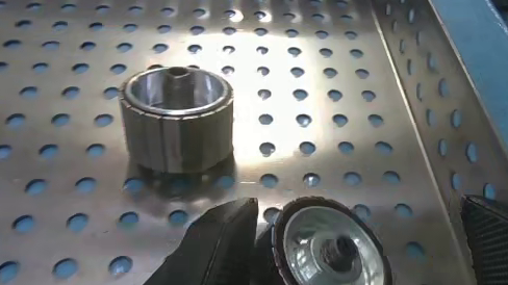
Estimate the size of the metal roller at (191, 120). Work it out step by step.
True span ≈ 3.2 cm
Edges: (124, 120), (232, 120)
Apparent span = 232 − 124 = 108 px
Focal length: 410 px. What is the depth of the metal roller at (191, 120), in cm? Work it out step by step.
Distance = focal length × true span / apparent span = 410 × 3.2 / 108 = 12.1 cm
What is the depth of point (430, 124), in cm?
15.2
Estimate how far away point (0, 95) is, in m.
0.148
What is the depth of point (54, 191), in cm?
12.6
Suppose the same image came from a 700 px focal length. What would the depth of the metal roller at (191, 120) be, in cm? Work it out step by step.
Distance = focal length × true span / apparent span = 700 × 3.2 / 108 = 20.7 cm
